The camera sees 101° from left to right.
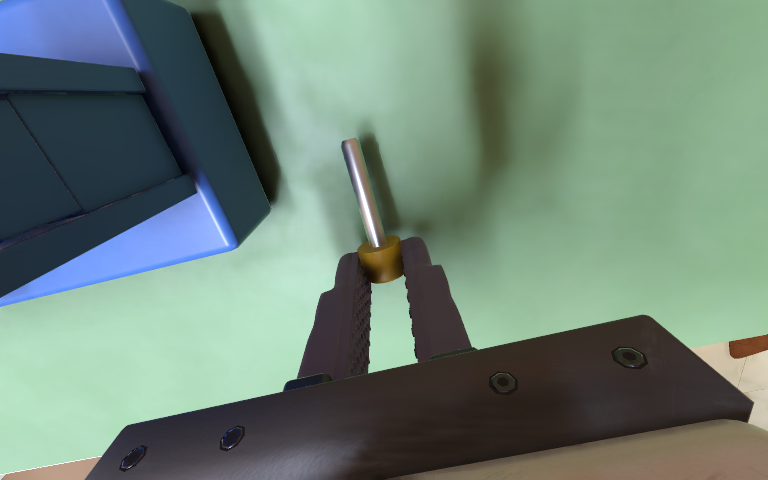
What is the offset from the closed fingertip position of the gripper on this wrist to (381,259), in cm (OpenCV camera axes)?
(-0.2, -0.3, -1.7)

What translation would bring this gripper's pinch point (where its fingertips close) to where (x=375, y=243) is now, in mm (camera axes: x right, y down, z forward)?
(-4, -9, -12)

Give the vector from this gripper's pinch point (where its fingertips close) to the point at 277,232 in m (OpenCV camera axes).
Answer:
(-0.058, -0.015, 0.020)

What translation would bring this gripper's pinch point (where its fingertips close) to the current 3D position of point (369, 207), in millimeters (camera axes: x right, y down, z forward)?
(-7, -25, -17)

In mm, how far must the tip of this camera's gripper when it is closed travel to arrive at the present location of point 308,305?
67

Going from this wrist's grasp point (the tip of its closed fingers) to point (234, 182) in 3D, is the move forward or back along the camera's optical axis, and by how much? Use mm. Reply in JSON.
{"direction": "back", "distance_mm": 22}

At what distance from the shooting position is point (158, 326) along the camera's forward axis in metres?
0.20

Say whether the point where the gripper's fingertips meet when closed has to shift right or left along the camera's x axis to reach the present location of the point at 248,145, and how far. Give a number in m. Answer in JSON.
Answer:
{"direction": "left", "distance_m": 0.066}

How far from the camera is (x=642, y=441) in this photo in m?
0.04

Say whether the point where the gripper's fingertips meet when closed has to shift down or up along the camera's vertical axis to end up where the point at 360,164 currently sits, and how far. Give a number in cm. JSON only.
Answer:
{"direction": "up", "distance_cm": 4.2}

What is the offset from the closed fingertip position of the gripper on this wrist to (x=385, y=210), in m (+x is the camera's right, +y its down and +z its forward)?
(0.000, -0.027, 0.016)

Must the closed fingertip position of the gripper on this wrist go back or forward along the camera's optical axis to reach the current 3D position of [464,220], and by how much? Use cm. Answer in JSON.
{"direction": "forward", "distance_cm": 1.9}

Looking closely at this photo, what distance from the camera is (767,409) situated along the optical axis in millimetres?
1530

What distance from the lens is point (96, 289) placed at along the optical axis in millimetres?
186

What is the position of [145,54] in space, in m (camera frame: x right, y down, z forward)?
(-0.072, -0.056, 0.097)

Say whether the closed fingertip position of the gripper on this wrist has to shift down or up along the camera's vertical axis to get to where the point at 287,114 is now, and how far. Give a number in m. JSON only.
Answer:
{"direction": "up", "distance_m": 0.069}

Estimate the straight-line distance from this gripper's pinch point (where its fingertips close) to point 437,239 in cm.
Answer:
3.9

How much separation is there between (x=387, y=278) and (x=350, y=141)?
5.9 cm
